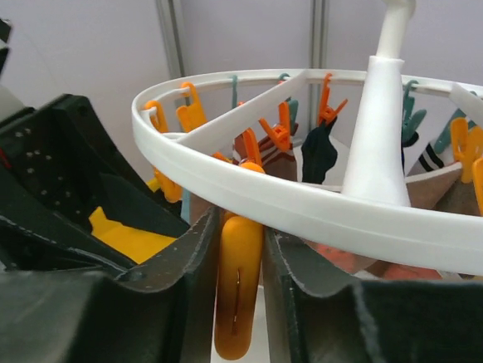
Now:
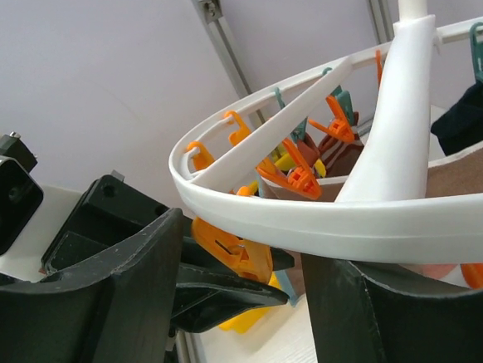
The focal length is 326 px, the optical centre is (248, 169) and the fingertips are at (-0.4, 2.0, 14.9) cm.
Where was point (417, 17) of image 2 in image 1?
[391, 57]
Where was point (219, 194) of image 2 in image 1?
[222, 163]
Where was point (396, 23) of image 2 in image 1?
[373, 56]
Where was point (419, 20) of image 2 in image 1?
[393, 60]
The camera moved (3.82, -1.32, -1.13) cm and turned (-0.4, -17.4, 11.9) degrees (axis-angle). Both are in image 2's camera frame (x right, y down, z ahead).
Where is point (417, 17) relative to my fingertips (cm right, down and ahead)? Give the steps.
Same point in image 1: (391, 57)
Lens distortion: small
Without the rotation = (391, 57) rotated by (0.4, 17.4, -11.9) degrees = (497, -12)
Parallax in x = 497 − 417 = 80 px
Pixels from centre = 497 − 248 = 249 px
Depth = (focal length × move right − pixels from centre × move ahead) ÷ parallax = (326 × 3.82 − 249 × (-1.13)) ÷ 80 = (1245.32 − (-281.37)) ÷ 80 = 1526.69 ÷ 80 = 19.1 cm
Right of the camera ≈ 10.0 cm
Down from the camera ≈ -9.1 cm
From the fingertips = (right, down, depth) − fingertips = (10.0, -9.1, 19.1) − (-0.4, 2.0, 14.9) = (10.4, -11.1, 4.2) cm
Between the fingers? no
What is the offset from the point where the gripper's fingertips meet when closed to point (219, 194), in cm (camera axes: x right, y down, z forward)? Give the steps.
Same point in image 1: (222, 163)
Lens distortion: small
Without the rotation = (222, 163) rotated by (0.4, 17.4, -11.9) degrees = (321, 156)
Parallax in x = 321 − 219 = 102 px
Pixels from centre = 321 − 248 = 73 px
Depth = (focal length × move right − pixels from centre × move ahead) ÷ parallax = (326 × 3.82 − 73 × (-1.13)) ÷ 102 = (1245.32 − (-82.49)) ÷ 102 = 1327.81 ÷ 102 = 13.0 cm
Right of the camera = (x − centre x) × depth ÷ focal length = (219 − 248) × 13.0 ÷ 326 = -1.2 cm
Down from the camera = (y − centre y) × depth ÷ focal length = (194 − 169) × 13.0 ÷ 326 = 1.0 cm
From the fingertips = (right, down, depth) − fingertips = (-1.2, 1.0, 13.0) − (-0.4, 2.0, 14.9) = (-0.8, -1.0, -1.9) cm
Between the fingers? no
